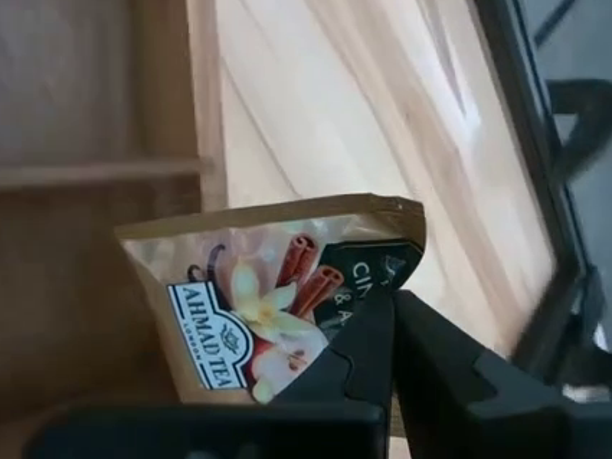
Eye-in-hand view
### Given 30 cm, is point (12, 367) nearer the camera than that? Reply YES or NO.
YES.

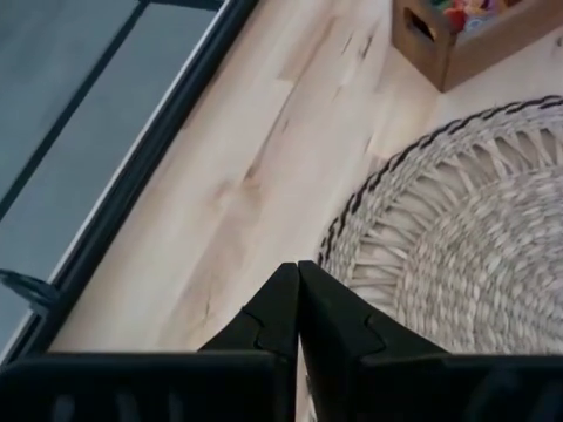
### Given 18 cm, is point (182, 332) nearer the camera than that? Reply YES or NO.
NO.

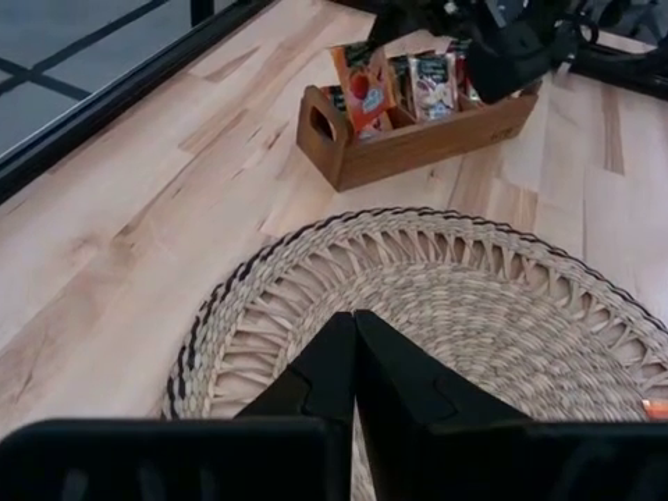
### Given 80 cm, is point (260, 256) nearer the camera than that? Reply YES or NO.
YES.

